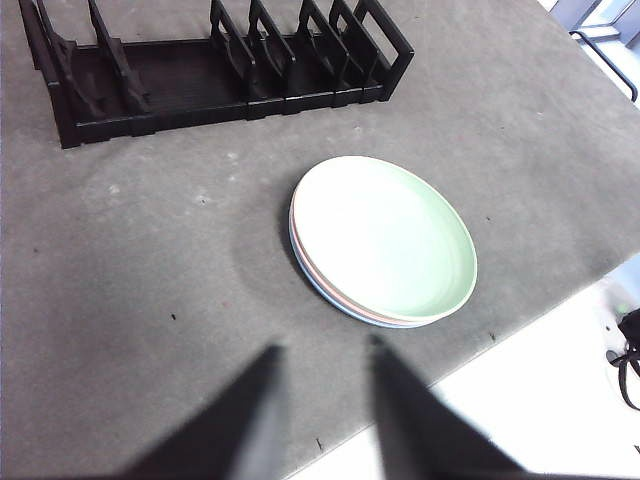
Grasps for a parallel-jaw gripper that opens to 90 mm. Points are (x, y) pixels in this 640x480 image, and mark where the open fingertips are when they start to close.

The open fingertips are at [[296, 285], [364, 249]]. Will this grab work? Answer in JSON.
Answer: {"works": true}

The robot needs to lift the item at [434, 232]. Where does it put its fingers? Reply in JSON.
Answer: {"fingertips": [[351, 327], [377, 258]]}

